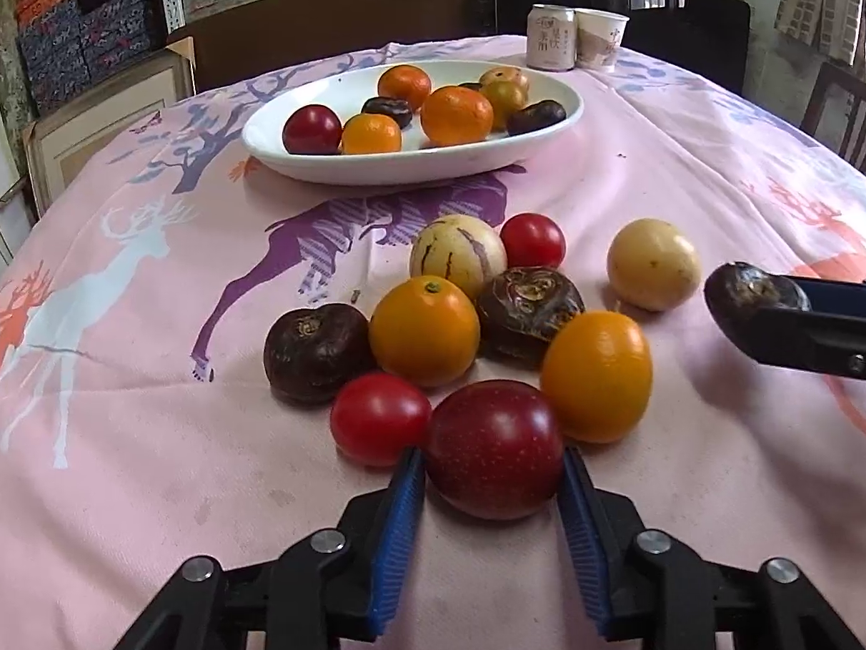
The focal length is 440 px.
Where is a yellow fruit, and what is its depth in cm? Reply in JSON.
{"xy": [596, 378], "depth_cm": 12.1}
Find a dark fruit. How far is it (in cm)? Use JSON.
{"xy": [314, 349], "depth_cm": 13.9}
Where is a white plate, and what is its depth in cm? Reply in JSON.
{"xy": [346, 91], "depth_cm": 34.5}
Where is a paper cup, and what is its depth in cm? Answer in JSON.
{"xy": [600, 29], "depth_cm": 43.9}
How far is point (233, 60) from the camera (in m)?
0.85
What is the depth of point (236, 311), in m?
0.18
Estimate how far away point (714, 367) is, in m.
0.16
